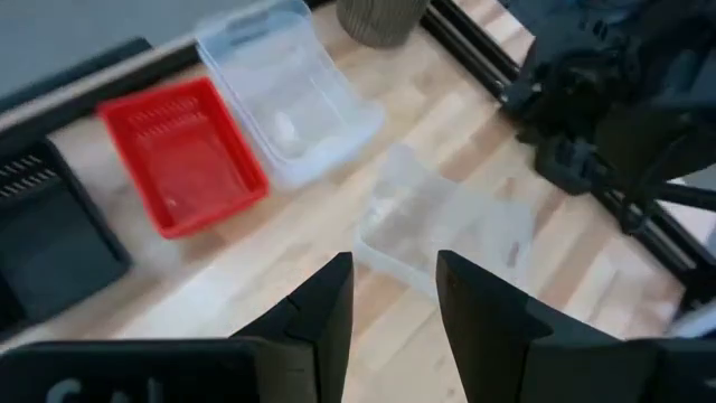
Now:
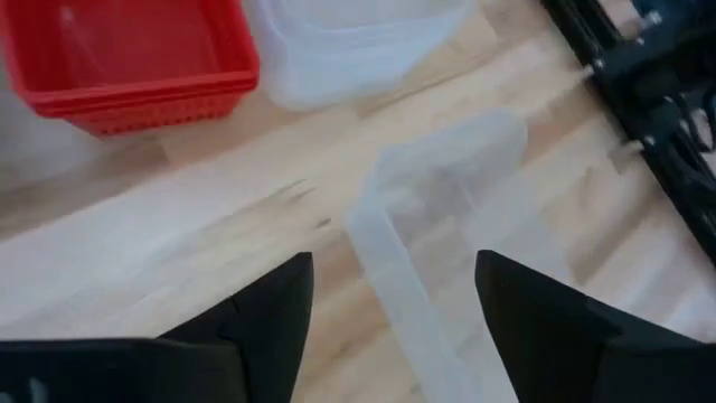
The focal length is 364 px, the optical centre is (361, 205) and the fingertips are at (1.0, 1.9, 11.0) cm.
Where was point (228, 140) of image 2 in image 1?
[257, 221]
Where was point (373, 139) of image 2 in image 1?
[347, 197]
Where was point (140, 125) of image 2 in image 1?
[207, 227]
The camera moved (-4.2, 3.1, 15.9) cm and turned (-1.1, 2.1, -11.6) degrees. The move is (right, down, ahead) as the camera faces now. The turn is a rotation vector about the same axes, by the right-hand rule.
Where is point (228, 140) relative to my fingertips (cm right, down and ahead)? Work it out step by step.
Same point in image 1: (257, 221)
Lens distortion: small
With the camera's turn undone = (257, 221) rotated by (1.1, -2.1, 11.6) degrees = (242, 191)
Disparity in y = 191 - 140 = 51 px
Pixels from centre = 191 - 205 = -14 px
Depth = (focal length * move down - pixels from centre * move ahead) / disparity = (364 * 3.1 - (-14) * 15.9) / 51 = (1128.4 - (-222.6)) / 51 = 1351 / 51 = 26.5 cm
Right of the camera = (x - centre x) * depth / focal length = (228 - 361) * 26.5 / 364 = -9.7 cm
Down from the camera = (y - centre y) * depth / focal length = (140 - 205) * 26.5 / 364 = -4.7 cm
From the fingertips = (right, down, depth) - fingertips = (-9.7, -4.7, 26.5) - (1.0, 1.9, 11.0) = (-10.7, -6.6, 15.5) cm
Would the fingertips close on that exact spot? no
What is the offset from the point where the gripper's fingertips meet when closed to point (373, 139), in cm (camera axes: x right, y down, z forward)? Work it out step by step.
Same point in image 1: (347, 197)
Lens distortion: small
With the camera's turn undone = (347, 197) rotated by (1.1, -2.1, 11.6) degrees = (336, 186)
Disparity in y = 186 - 139 = 47 px
Pixels from centre = 186 - 205 = -19 px
Depth = (focal length * move down - pixels from centre * move ahead) / disparity = (364 * 3.1 - (-19) * 15.9) / 47 = (1128.4 - (-302.1)) / 47 = 1430.5 / 47 = 30.4 cm
Right of the camera = (x - centre x) * depth / focal length = (373 - 361) * 30.4 / 364 = 1.0 cm
Down from the camera = (y - centre y) * depth / focal length = (139 - 205) * 30.4 / 364 = -5.5 cm
From the fingertips = (right, down, depth) - fingertips = (1.0, -5.5, 30.4) - (1.0, 1.9, 11.0) = (0.0, -7.4, 19.4) cm
Would the fingertips close on that exact spot? no
